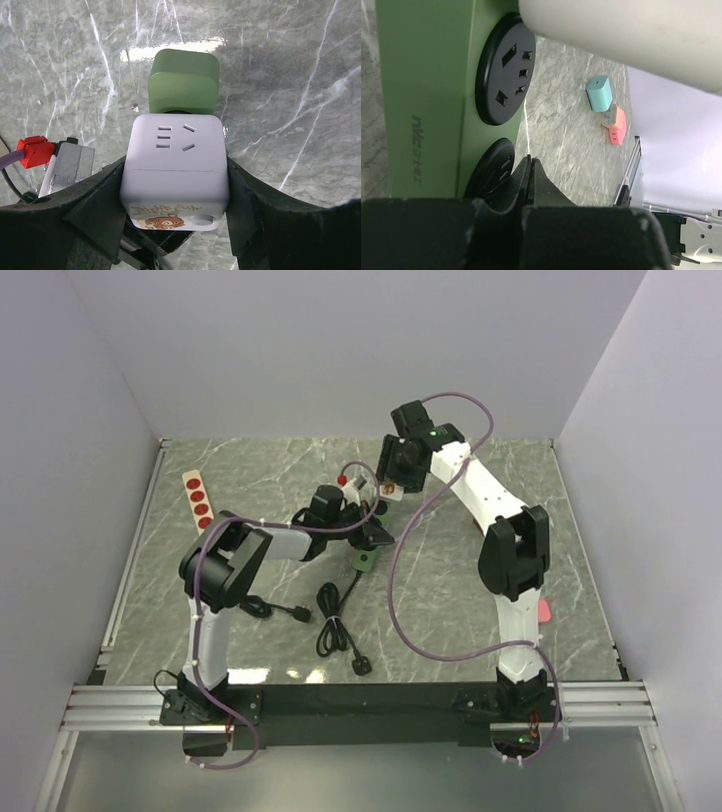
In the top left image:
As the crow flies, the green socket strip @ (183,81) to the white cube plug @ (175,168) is 65 mm.
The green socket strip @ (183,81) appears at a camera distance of 152 mm.
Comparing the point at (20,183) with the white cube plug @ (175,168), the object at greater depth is the point at (20,183).
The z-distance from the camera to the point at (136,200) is 111 mm.
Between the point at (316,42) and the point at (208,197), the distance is 193 mm.
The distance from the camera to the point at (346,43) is 203 mm.
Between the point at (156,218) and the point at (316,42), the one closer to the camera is the point at (156,218).
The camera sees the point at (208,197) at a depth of 110 mm.
